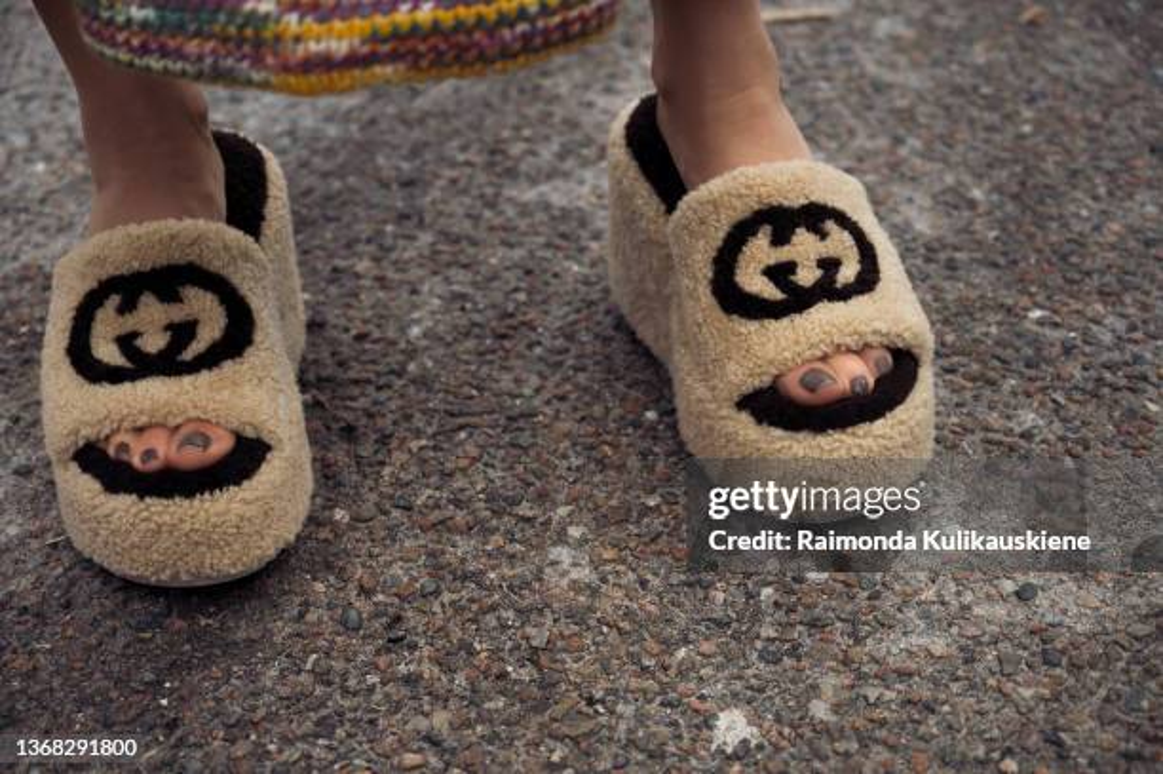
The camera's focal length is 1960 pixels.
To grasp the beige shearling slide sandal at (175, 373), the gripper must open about 11.0 cm.
